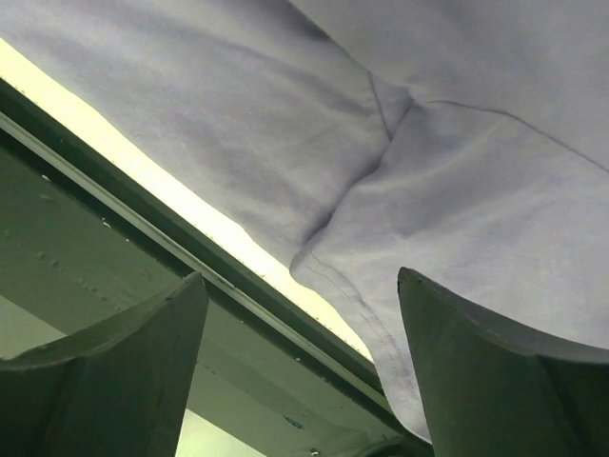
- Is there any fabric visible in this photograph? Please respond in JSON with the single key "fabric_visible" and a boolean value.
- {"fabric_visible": true}
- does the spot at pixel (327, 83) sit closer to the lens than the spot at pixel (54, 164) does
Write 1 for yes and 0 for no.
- 1
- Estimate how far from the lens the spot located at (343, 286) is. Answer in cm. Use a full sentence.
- The scene depth at the spot located at (343, 286) is 21.5 cm.
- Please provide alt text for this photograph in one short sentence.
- A wrist-camera view of two dark gripper fingers near a greyish-purple fabric with seams, beside a dark green surface.
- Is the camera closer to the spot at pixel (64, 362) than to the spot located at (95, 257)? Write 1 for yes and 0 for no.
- 1
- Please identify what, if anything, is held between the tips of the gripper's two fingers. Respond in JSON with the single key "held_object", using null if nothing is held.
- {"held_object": null}
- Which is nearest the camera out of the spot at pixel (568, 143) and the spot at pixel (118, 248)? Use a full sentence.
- Weighing the spot at pixel (568, 143) against the spot at pixel (118, 248) for camera distance, the nearer is the spot at pixel (568, 143).
